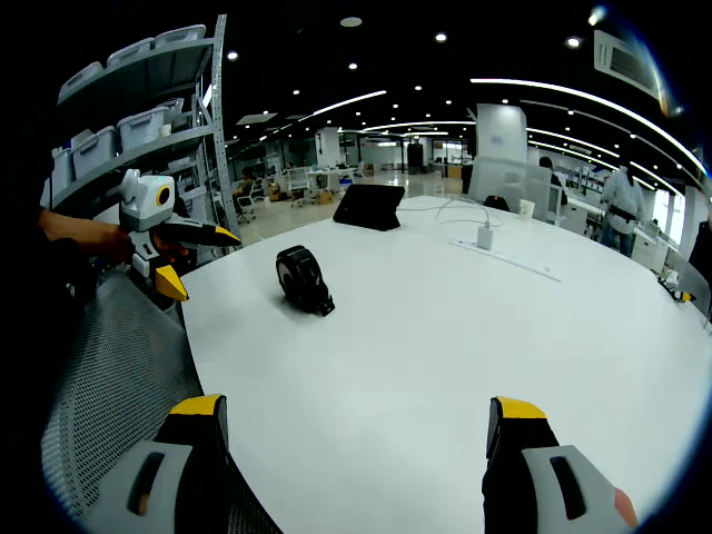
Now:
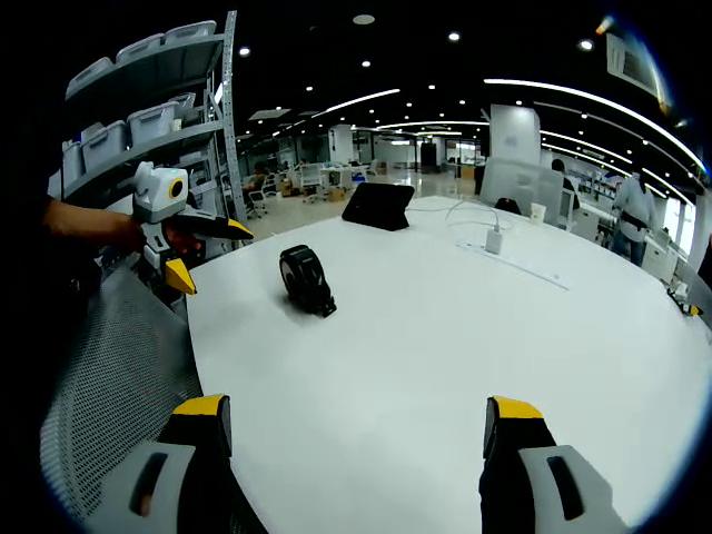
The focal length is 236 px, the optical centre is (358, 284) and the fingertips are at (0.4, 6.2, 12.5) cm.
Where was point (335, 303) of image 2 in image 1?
[333, 302]
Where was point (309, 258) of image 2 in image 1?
[307, 258]
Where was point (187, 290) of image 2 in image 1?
[179, 297]
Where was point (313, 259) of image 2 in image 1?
[310, 259]
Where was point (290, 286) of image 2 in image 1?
[287, 286]
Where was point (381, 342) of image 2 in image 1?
[380, 338]
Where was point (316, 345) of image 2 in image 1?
[314, 344]
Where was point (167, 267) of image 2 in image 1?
[157, 274]
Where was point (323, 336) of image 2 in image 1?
[321, 335]
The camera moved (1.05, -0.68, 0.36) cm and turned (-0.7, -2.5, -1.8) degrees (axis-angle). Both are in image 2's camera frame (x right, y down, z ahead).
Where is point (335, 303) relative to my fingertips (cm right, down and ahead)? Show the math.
In image 1: (333, 302)
Lens distortion: small
With the camera's turn undone = (333, 302) rotated by (0.7, 2.5, 1.8) degrees = (343, 298)
Shift in x = 343 - 335 = 8 px, too small to triangulate
Estimated depth: about 35.3 cm
Right of the camera = (x - centre x) * depth / focal length = (335 - 358) * 35.3 / 236 = -3.4 cm
Down from the camera = (y - centre y) * depth / focal length = (303 - 284) * 35.3 / 236 = 2.8 cm
Offset = (right, down, depth) - fingertips = (-3.4, 2.8, 35.3) - (0.4, 6.2, 12.5) = (-3.8, -3.4, 22.8) cm
If I closed now, would that point be between the fingertips? no
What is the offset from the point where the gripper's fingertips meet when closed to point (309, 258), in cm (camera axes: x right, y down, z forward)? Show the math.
In image 1: (307, 258)
Lens distortion: small
With the camera's turn undone = (307, 258) rotated by (0.7, 2.5, 1.8) degrees = (318, 254)
Shift in x = 318 - 309 = 9 px, too small to triangulate
Estimated depth: about 32.0 cm
Right of the camera = (x - centre x) * depth / focal length = (309 - 358) * 32.0 / 236 = -6.6 cm
Down from the camera = (y - centre y) * depth / focal length = (258 - 284) * 32.0 / 236 = -3.5 cm
Offset = (right, down, depth) - fingertips = (-6.6, -3.5, 32.0) - (0.4, 6.2, 12.5) = (-7.0, -9.7, 19.5) cm
If I closed now, would that point be between the fingertips? no
